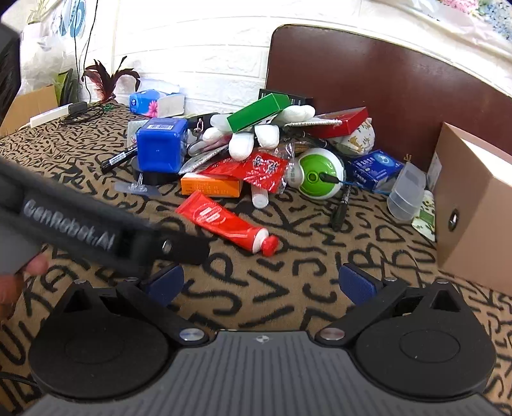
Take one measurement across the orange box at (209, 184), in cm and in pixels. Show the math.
True span: about 7.1 cm
Endpoints: (179, 183), (242, 187)
Span in the image = sqrt((242 - 179)^2 + (187 - 183)^2) = 63 px
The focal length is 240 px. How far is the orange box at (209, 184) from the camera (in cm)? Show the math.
Distance from the camera = focal length * true span / span in the image = 240 * 7.1 / 63 = 27.0 cm
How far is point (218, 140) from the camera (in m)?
0.27
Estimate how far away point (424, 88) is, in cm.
32.3
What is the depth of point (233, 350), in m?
0.05
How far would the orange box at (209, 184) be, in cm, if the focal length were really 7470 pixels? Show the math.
Distance from the camera = focal length * true span / span in the image = 7470 * 7.1 / 63 = 841.9 cm
